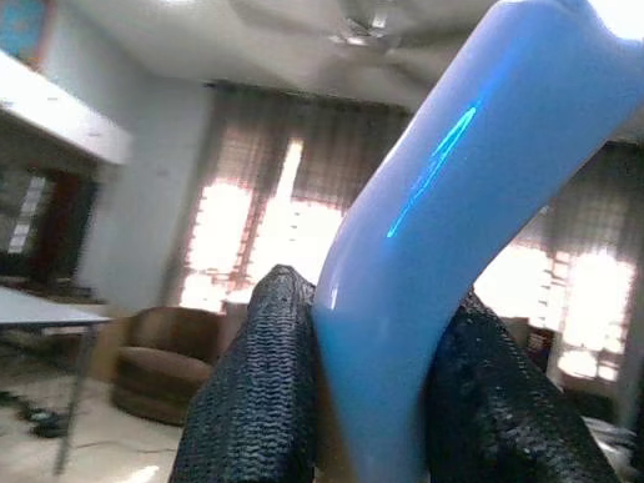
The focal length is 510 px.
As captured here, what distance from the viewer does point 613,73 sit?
0.07 m

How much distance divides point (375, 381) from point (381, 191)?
29 mm

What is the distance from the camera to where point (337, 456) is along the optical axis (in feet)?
0.26

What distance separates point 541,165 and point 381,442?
0.159 ft

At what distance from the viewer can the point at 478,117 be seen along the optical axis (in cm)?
7.4

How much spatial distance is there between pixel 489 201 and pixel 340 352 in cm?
3.2

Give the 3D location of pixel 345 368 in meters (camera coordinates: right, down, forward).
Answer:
(0.003, 0.019, 0.077)

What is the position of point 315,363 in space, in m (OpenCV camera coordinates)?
(-0.001, 0.019, 0.078)

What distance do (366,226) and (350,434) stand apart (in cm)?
3.2

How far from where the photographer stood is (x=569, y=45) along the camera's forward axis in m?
0.07

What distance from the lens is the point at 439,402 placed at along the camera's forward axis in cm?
7.2

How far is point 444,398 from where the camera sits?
0.07m

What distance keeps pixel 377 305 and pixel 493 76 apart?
37mm

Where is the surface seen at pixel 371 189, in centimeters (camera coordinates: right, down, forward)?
(0.8, -0.9, 8.5)

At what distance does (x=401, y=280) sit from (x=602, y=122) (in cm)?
4.0

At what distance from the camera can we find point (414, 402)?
7.6cm

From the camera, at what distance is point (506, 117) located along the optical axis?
0.07 meters

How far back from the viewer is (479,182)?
0.07 meters
